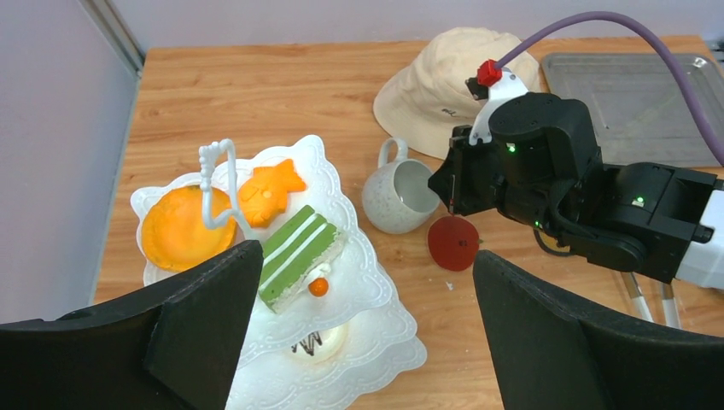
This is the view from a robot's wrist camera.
To reach the green striped cake, which way would the round orange pastry located at (179,243) need to slide across the image, right or left?
Answer:
right
Is the straight-line separation between the orange fish-shaped pastry located at (275,181) and the gripper's fingertips more than 0.07 m?
Answer:
yep
Which way in the image, up or down, should the robot move the orange fish-shaped pastry located at (275,181) to put it at the green striped cake?
Answer:
down
